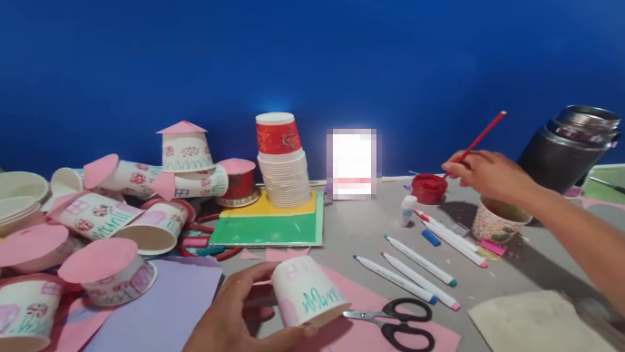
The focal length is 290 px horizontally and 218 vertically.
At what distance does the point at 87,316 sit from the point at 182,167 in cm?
23.4

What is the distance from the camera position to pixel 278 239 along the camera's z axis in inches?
17.26

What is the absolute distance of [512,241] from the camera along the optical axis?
0.424 metres

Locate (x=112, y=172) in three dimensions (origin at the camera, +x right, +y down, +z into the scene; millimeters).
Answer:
(-259, -8, 414)

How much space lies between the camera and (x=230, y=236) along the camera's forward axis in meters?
0.445

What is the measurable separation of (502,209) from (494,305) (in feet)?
0.563

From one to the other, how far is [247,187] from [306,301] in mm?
264

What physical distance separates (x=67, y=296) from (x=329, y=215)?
338 mm

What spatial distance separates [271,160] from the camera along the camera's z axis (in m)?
0.439

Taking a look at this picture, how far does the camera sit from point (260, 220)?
0.471m

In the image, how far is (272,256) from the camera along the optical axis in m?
0.420

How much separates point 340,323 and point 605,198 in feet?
1.834

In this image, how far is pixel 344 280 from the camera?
383mm

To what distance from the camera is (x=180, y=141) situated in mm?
406

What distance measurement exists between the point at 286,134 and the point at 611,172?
711mm

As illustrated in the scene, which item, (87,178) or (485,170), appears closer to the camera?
(485,170)

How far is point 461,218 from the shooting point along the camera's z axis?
468 millimetres

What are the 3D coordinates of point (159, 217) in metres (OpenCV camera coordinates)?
(-0.192, 0.068, 0.402)

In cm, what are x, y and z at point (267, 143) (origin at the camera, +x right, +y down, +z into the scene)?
(-6.3, -6.2, 41.9)
